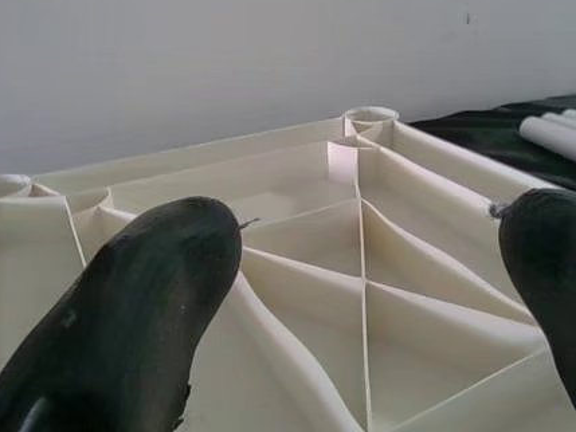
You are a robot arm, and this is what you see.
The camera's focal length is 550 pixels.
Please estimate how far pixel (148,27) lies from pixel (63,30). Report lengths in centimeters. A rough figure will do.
7 centimeters

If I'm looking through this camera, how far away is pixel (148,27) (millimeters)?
524 millimeters

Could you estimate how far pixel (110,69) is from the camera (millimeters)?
524 millimeters

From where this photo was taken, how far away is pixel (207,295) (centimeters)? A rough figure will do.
9 centimeters

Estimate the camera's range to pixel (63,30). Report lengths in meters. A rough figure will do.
0.50 meters

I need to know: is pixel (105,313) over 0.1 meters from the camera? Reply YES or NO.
NO

